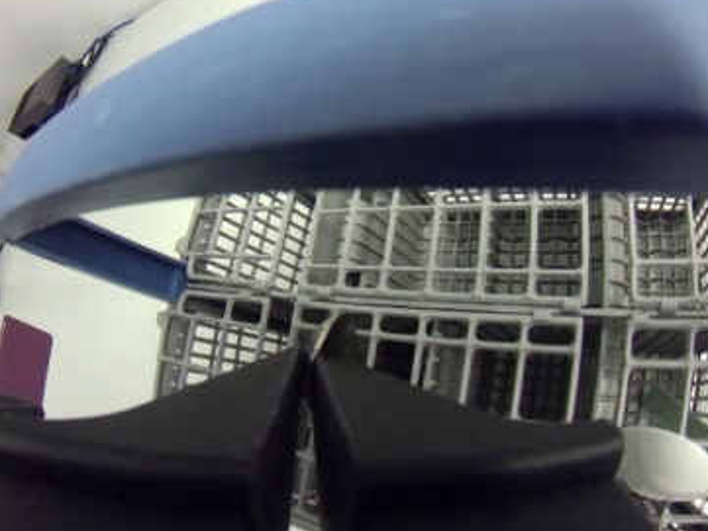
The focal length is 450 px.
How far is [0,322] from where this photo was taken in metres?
0.597

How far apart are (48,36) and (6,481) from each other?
1025 mm

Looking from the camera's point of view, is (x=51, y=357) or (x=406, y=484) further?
(x=51, y=357)

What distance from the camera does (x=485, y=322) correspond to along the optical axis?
0.382 ft

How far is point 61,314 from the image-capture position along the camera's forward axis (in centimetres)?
47.0

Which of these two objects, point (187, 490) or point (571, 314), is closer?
point (187, 490)

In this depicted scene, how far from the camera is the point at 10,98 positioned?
0.916 metres

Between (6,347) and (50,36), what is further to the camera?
(50,36)

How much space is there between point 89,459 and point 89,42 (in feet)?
3.251

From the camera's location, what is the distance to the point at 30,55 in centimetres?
74.4

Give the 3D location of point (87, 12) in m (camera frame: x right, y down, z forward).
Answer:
(-0.501, -0.482, 0.638)

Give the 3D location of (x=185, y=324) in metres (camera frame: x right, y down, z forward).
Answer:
(-0.069, 0.025, 0.175)

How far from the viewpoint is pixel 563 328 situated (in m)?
0.108

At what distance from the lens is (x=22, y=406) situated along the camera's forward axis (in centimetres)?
14.9

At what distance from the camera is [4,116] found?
1.003 meters

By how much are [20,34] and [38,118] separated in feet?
0.688
